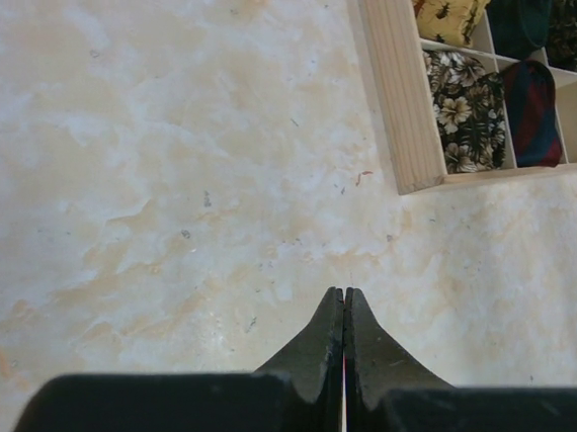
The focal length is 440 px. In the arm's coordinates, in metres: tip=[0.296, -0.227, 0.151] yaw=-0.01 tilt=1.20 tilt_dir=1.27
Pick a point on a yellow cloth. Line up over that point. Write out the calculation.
Yellow cloth: at (461, 19)
Where the gripper would land: (204, 319)
Error right in the picture ≈ 0.171 m
Error up in the picture ≈ 0.247 m
Picture right, in the arm's axes = (cos(yaw), sin(yaw)) = (cos(-0.01), sin(-0.01)) = (1.000, -0.010)
Picture up, in the arm's axes = (-sin(yaw), cos(yaw)) = (0.010, 1.000)
Move = error right * picture right + error up * picture up = 0.171 * (1.000, -0.010) + 0.247 * (0.010, 1.000) = (0.173, 0.245) m
New position = tip + move = (0.296, -0.227) + (0.173, 0.245) = (0.469, 0.018) m
Length of the move = sqrt(0.173^2 + 0.245^2) = 0.300 m
Already lined up (within 0.02 m)? 0.300 >= 0.02, so no
